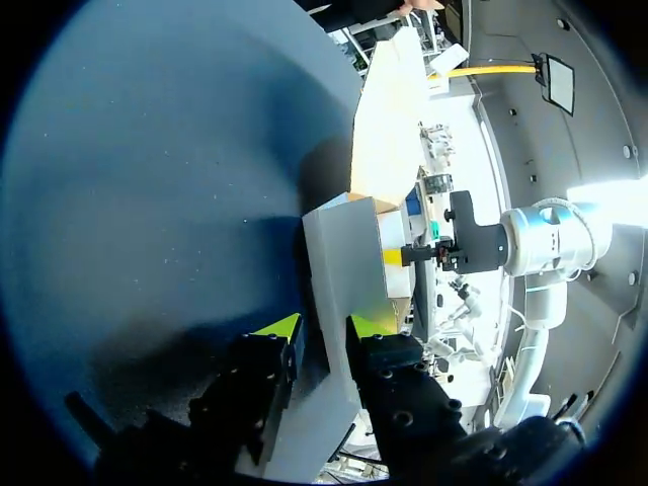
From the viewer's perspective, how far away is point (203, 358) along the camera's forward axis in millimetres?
74

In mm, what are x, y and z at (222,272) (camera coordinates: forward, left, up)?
(94, 50, -17)

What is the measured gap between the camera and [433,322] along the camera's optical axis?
1.654 meters

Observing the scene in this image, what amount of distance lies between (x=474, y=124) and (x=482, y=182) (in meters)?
1.437

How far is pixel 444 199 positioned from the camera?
411.9 cm

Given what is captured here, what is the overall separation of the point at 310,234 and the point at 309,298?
50mm

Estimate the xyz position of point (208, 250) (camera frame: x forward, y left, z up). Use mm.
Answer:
(89, 55, -6)

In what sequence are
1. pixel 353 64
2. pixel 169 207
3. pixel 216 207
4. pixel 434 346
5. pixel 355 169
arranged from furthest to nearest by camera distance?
pixel 353 64 → pixel 434 346 → pixel 355 169 → pixel 216 207 → pixel 169 207

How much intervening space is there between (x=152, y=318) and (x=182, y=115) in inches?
3.75

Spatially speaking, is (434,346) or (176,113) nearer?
(176,113)

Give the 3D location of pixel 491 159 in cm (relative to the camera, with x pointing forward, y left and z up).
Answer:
(344.0, -366.5, 172.9)

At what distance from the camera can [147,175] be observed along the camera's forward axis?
0.208 feet

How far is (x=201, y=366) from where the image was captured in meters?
0.072

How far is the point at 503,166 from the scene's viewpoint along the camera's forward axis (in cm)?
317.4

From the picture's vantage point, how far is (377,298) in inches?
4.44

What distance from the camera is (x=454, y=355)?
1.344 m

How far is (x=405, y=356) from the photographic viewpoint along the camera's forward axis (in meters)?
0.069

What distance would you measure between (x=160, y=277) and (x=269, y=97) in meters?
0.148

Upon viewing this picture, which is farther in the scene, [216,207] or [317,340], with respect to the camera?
[317,340]

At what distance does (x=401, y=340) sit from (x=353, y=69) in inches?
24.45

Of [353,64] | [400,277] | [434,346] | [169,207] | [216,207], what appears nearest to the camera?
[169,207]

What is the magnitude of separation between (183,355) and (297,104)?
0.686 ft

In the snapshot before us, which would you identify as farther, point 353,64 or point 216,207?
point 353,64
